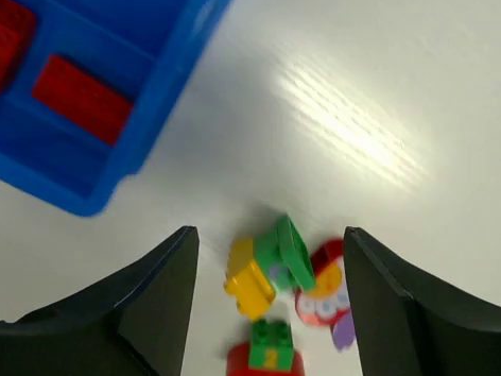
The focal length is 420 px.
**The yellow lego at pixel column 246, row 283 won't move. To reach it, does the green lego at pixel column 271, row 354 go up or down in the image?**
Up.

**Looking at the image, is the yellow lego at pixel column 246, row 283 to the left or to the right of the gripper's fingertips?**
Left.

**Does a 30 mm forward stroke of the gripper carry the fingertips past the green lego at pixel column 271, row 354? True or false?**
True.

